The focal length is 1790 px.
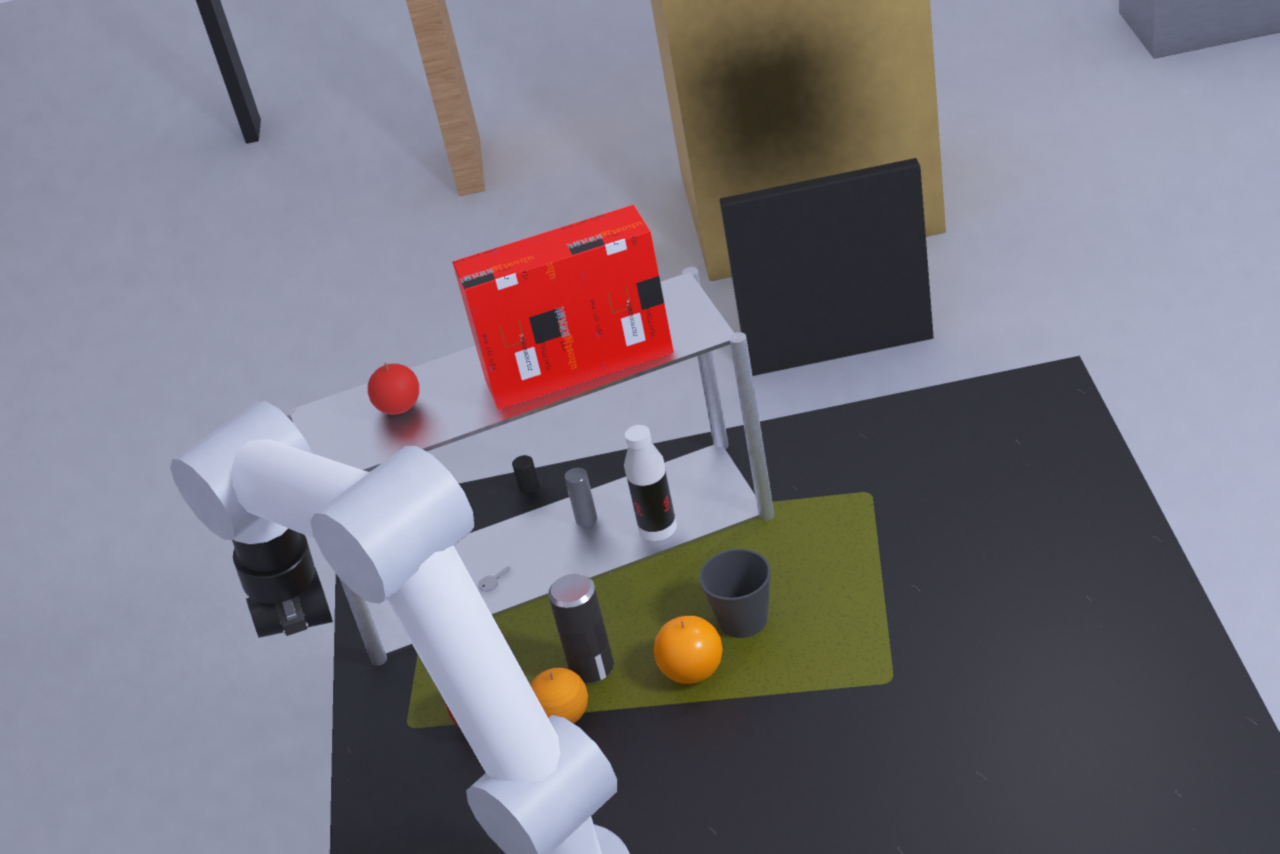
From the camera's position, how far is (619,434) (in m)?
3.914

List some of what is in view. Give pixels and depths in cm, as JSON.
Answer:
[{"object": "cylinder", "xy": [580, 497], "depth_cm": 224.7}]

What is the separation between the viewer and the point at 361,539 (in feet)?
5.139

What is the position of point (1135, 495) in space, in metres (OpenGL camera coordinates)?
(0.599, -0.083, -2.169)

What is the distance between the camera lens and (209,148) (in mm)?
5245

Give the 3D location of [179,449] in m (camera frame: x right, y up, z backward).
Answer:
(-1.062, -0.052, -4.137)

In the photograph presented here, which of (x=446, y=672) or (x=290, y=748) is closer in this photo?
(x=446, y=672)

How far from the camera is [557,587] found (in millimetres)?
2016

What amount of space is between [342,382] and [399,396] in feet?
7.360

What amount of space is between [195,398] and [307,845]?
1452 millimetres

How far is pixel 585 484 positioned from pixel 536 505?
12.1 centimetres

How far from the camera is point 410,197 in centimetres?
484.0

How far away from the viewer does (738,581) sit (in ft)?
6.954

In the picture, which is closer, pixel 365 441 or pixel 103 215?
pixel 365 441

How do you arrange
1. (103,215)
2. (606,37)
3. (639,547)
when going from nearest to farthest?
(639,547) → (103,215) → (606,37)

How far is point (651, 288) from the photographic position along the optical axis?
200.9cm

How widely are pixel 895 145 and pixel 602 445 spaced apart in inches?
38.87

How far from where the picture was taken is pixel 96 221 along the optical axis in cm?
502.3
